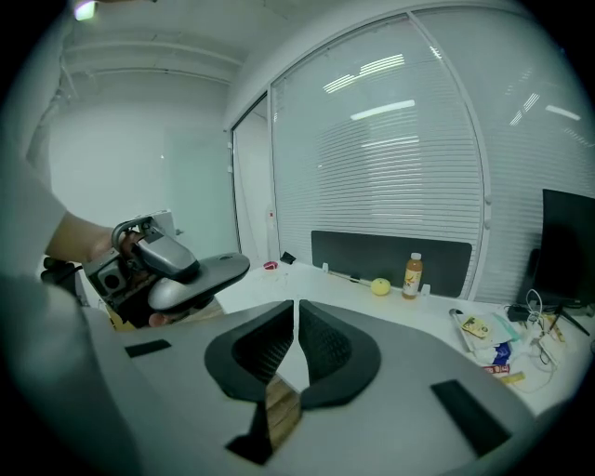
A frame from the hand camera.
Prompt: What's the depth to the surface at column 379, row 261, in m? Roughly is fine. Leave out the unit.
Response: 0.57

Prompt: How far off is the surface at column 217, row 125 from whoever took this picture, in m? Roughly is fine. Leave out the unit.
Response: 1.41

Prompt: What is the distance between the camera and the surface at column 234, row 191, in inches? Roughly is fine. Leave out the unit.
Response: 66

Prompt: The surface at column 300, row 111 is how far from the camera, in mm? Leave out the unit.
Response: 743

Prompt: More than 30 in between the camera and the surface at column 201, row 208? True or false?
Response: True.

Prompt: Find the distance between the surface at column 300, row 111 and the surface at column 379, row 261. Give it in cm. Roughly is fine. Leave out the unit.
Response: 101

